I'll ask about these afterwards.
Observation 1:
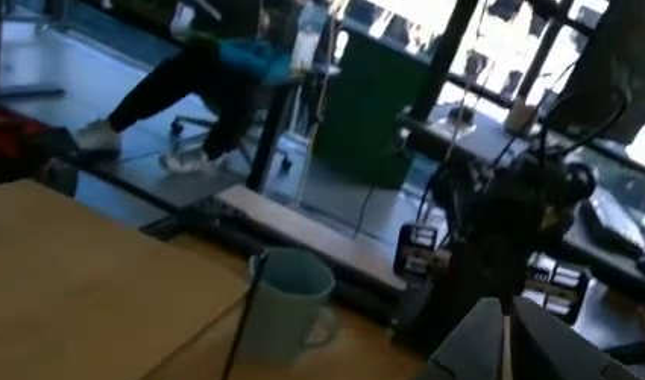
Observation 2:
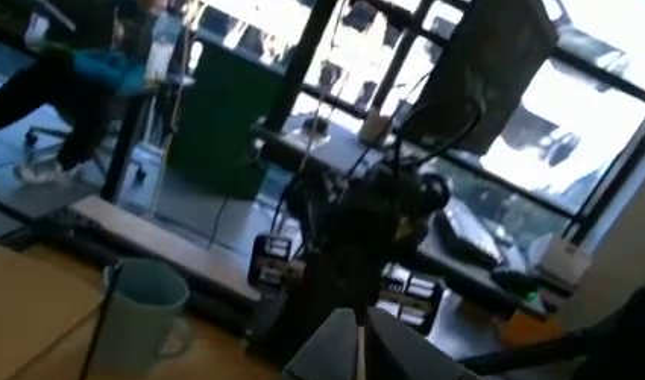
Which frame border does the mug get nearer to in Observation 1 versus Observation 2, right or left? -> right
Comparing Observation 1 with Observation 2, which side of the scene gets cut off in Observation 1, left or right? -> right
